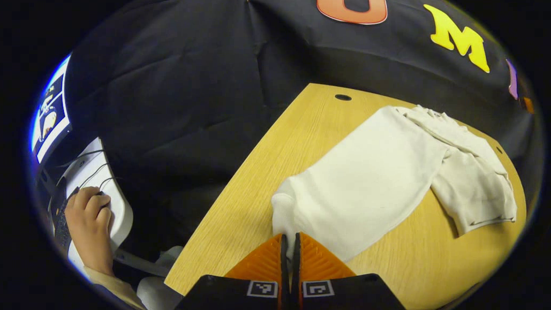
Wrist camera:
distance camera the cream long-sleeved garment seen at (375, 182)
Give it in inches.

It's roughly 7.4 in from the lens.

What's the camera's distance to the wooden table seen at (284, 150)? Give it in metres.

The depth is 0.262 m.

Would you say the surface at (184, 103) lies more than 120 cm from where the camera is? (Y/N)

N

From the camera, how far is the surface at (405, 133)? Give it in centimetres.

Maybe 26.7 cm.

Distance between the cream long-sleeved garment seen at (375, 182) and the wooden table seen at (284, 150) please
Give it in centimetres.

Somewhere around 14.3 cm.

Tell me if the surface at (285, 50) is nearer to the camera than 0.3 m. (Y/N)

N

